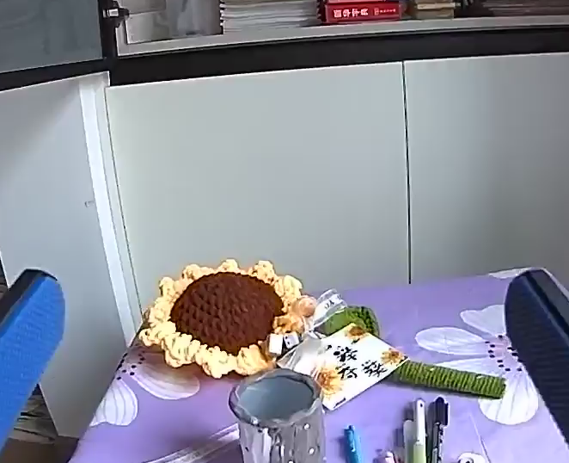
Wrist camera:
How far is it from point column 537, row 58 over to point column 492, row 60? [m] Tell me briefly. Between point column 537, row 58 and point column 492, row 60, the distance is 0.092 m.
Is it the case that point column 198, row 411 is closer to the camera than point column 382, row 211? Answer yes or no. Yes
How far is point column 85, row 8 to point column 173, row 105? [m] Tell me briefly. The distance of point column 85, row 8 from point column 173, row 105 is about 0.223 m.
